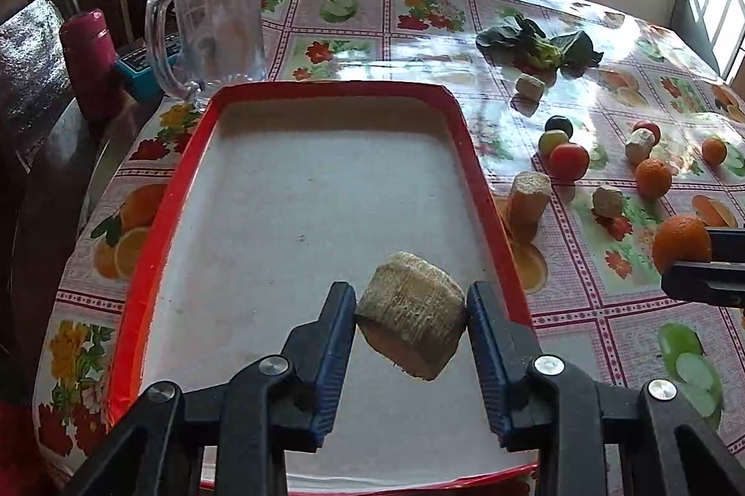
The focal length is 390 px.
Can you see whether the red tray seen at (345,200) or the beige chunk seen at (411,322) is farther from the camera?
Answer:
red tray
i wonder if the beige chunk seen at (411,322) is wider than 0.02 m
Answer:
Yes
